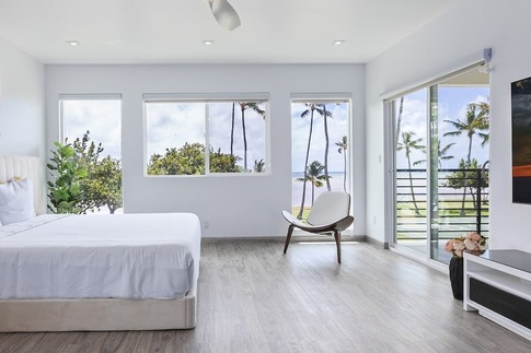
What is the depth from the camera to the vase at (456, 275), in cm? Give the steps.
Edge pixels: (456, 256), (456, 299)
Actual span parallel to the image plane: about 34.8 cm
Apparent span = 299 - 256 = 43 px
Focal length: about 390 px
Depth = focal length * actual span / apparent span = 390 * 34.8 / 43 = 315.6 cm
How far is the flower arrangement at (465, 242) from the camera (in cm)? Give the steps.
Edge pixels: (445, 249), (486, 240)
Actual span parallel to the image plane: about 33.4 cm
Apparent span = sqrt((486 - 445)^2 + (249 - 240)^2) = 42 px
Depth = focal length * actual span / apparent span = 390 * 33.4 / 42 = 310.1 cm
